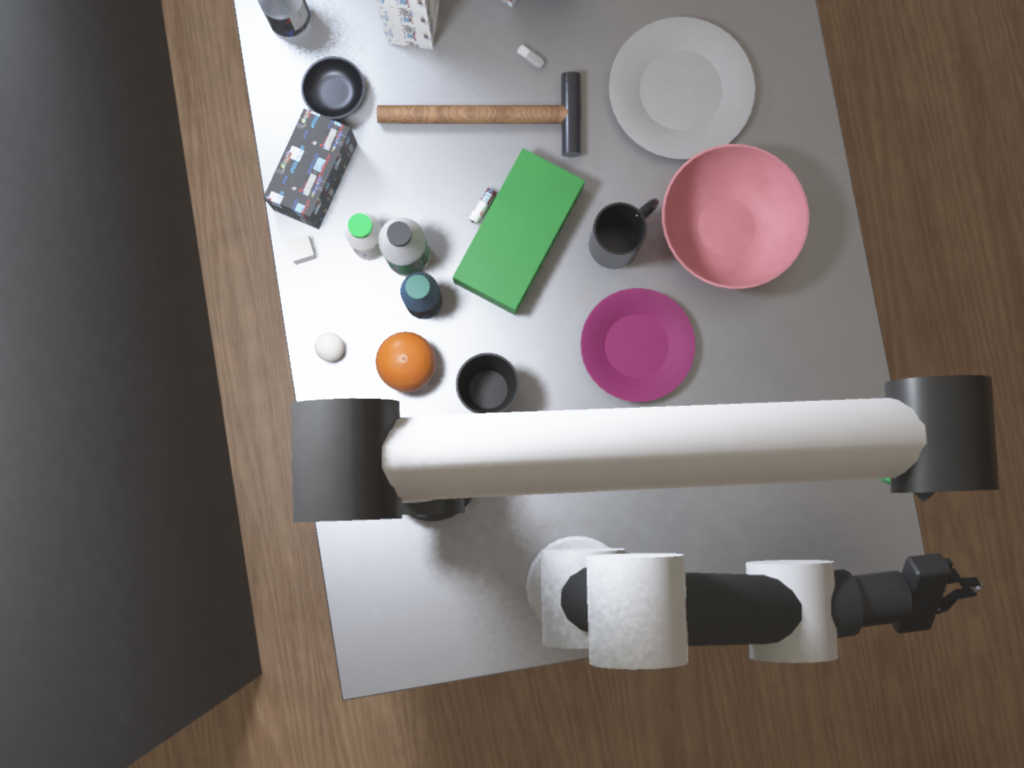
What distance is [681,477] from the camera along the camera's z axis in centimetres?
108.2

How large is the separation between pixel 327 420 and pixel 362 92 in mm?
812

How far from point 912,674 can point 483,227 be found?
4.000ft

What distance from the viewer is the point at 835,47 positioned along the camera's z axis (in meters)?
2.41

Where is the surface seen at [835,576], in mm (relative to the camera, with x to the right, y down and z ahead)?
(370, 220, 1474)

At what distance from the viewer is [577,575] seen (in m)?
1.44

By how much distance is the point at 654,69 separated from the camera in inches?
68.73

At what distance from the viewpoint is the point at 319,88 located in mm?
1743

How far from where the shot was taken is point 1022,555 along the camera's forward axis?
2328 mm

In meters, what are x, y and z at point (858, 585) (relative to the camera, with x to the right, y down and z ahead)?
(0.396, 0.231, 1.474)

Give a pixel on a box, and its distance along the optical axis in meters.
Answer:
(311, 168), 1.659 meters

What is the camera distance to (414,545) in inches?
66.55

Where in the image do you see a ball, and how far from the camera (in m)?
(329, 346), 1.675 m

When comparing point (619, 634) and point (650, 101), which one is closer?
point (619, 634)

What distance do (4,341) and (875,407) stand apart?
871 mm

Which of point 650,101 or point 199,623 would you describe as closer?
point 650,101

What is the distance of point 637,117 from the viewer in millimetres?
1733

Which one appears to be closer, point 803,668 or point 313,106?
point 313,106

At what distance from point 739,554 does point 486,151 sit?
63.4 centimetres
